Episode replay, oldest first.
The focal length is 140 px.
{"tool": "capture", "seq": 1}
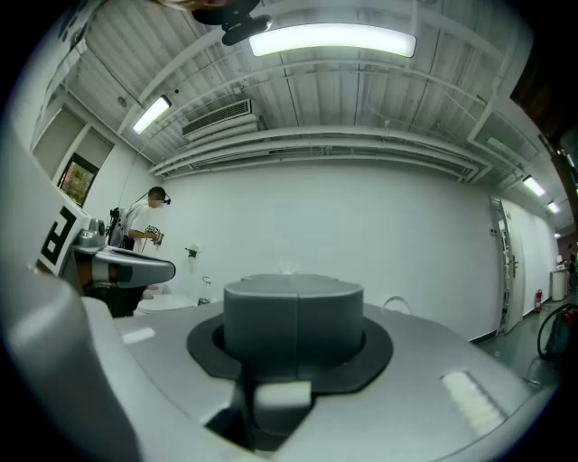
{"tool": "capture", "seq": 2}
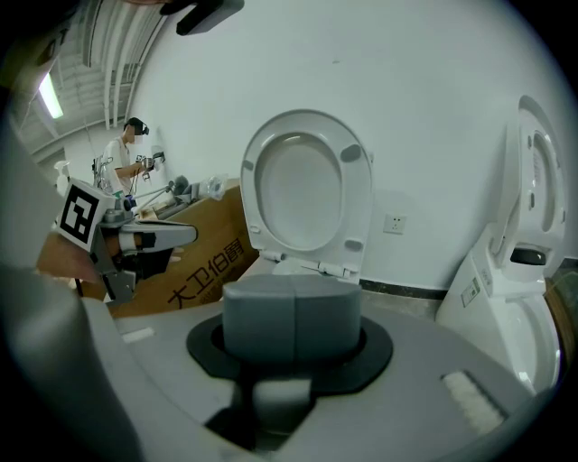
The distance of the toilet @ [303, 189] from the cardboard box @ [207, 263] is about 0.40 meters.
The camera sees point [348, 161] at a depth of 0.24 meters.
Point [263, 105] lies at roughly 0.44 meters from the camera.
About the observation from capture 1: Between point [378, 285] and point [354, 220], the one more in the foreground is point [378, 285].
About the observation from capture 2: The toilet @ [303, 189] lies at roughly 0.32 meters from the camera.
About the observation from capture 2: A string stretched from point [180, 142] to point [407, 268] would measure 1.67 meters.
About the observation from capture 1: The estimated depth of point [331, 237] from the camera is 1.33 meters.
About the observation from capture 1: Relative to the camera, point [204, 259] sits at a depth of 1.60 meters.
